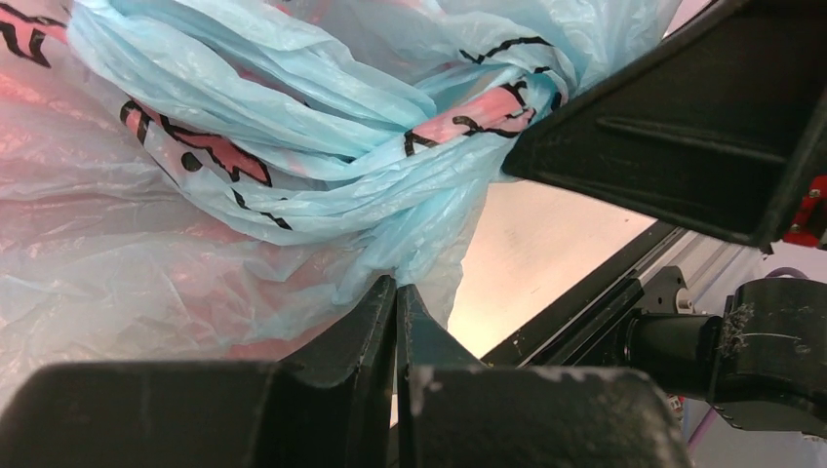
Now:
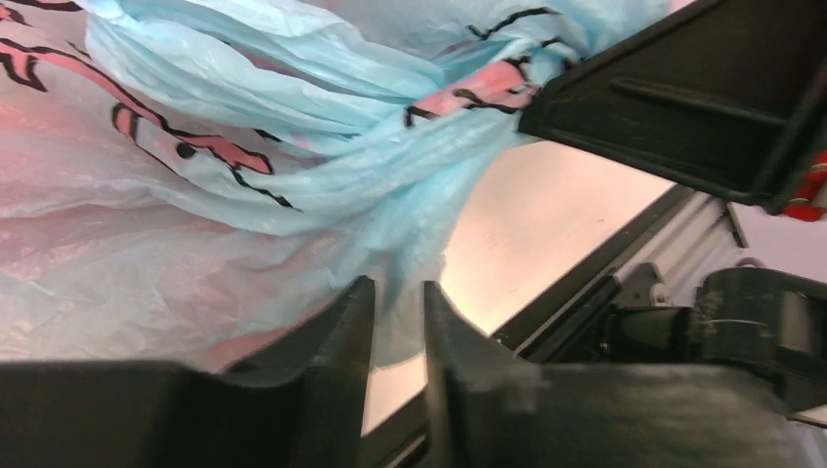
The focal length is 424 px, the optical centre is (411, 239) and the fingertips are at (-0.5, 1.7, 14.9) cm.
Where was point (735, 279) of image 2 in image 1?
[770, 290]
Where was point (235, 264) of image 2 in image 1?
[246, 266]
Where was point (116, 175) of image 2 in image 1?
[125, 159]
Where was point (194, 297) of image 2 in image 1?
[211, 294]
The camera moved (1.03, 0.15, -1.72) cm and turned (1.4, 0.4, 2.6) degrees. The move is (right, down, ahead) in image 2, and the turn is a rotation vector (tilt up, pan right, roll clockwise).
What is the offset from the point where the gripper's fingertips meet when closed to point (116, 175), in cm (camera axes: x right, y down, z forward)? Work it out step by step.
Same point in image 1: (125, 159)
Lens distortion: small
Corrected for the turn = (125, 159) rotated by (-1.4, -0.4, -2.6) degrees = (119, 182)
Parallax in y = 182 - 175 = 7 px, too small to triangulate
Depth by eye ≈ 18.2 cm
Right of the camera = (x - centre x) × depth / focal length = (116 - 411) × 18.2 / 424 = -12.7 cm
Down from the camera = (y - centre y) × depth / focal length = (175 - 239) × 18.2 / 424 = -2.7 cm
From the fingertips = (right, down, depth) - fingertips = (-12.7, -2.7, 18.2) - (-0.5, 1.7, 14.9) = (-12.2, -4.4, 3.3) cm
Is that point where the fingertips would close? no
